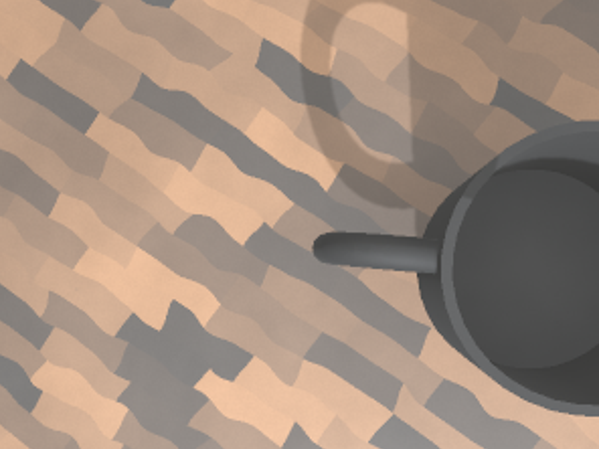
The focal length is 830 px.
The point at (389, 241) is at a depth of 24 cm.
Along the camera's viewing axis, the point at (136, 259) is 32 cm out.
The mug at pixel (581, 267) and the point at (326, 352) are 10 cm apart.
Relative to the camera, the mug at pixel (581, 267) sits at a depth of 31 cm.
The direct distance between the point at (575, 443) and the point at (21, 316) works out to 22 cm.
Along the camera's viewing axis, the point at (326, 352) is 31 cm out.
